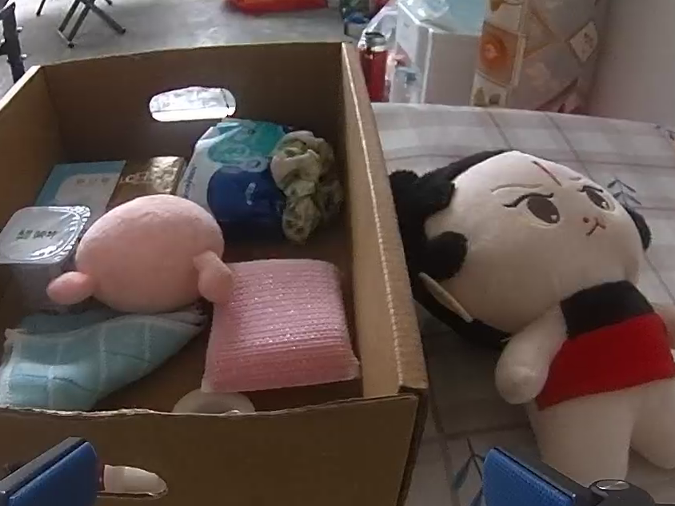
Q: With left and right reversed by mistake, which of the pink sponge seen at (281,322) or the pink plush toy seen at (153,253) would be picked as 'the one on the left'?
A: the pink sponge
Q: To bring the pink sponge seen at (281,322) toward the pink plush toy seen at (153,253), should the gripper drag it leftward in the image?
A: yes
